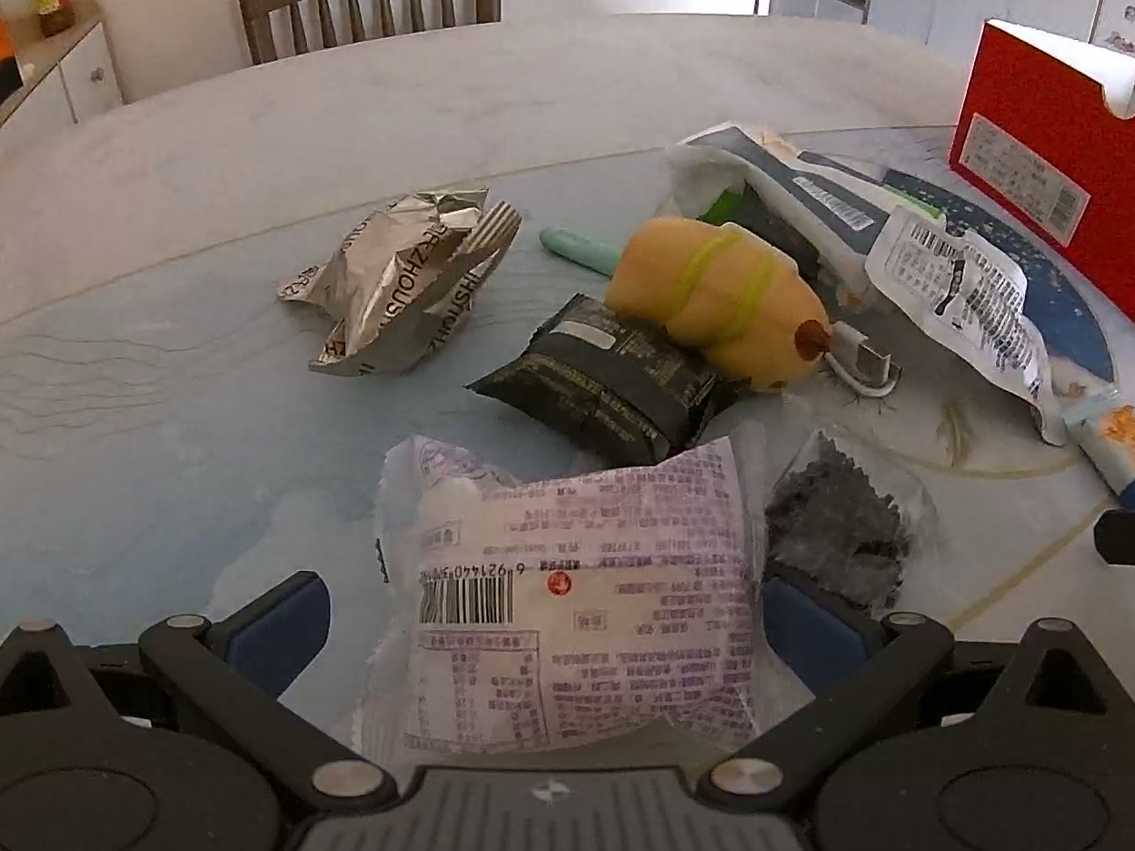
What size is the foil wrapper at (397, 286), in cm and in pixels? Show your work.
True size: about 8.1 cm
Opposite edges: (323, 345), (504, 203)
Size in pixels = sqrt((504 - 323)^2 + (345 - 203)^2) = 230 px
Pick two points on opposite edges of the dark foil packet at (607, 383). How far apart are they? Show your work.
True size: about 4.2 cm
Opposite edges: (576, 442), (640, 323)
Size in pixels = sqrt((640 - 576)^2 + (442 - 323)^2) = 135 px
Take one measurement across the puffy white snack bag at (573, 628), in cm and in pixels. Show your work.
True size: about 5.8 cm
Opposite edges: (564, 478), (581, 744)
Size in pixels = sqrt((581 - 564)^2 + (744 - 478)^2) = 267 px
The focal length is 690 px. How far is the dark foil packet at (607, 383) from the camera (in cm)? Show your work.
Distance = focal length * true size / size in pixels = 690 * 4.2 / 135 = 21.5 cm
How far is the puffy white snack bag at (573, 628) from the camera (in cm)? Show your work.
Distance = focal length * true size / size in pixels = 690 * 5.8 / 267 = 15.0 cm
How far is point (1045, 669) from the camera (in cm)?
7.3
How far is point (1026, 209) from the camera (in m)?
0.329
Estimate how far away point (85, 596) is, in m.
0.174
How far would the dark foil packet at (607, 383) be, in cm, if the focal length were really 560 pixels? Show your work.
Distance = focal length * true size / size in pixels = 560 * 4.2 / 135 = 17.4 cm
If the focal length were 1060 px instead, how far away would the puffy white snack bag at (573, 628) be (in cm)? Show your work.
Distance = focal length * true size / size in pixels = 1060 * 5.8 / 267 = 23.0 cm
